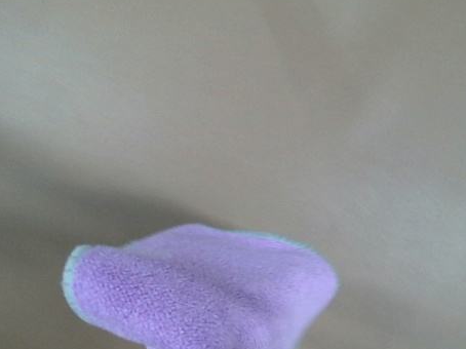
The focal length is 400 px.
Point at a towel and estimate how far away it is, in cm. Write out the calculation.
Location: (209, 297)
Endpoints: (73, 309), (315, 316)
Apparent span = √((315 − 73)² + (316 − 309)²) = 242 px
Real span ≈ 10.5 cm
Distance from the camera = focal length × real span ÷ apparent span = 400 × 10.5 ÷ 242 = 17.4 cm
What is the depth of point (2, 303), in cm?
49.1
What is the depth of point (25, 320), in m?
0.49
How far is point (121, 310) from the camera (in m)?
0.15
